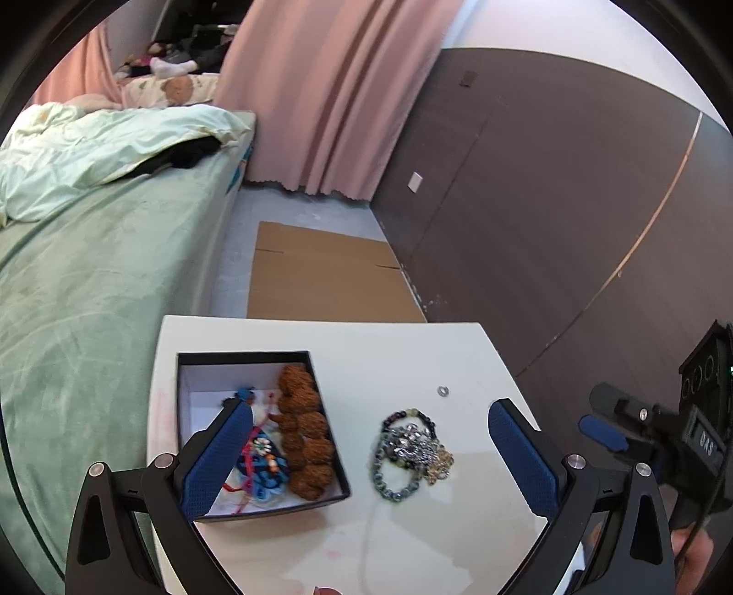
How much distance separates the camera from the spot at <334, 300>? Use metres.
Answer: 1.026
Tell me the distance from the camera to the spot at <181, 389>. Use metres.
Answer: 0.160
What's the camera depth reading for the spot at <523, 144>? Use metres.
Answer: 0.684
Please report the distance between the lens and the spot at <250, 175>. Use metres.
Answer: 1.335
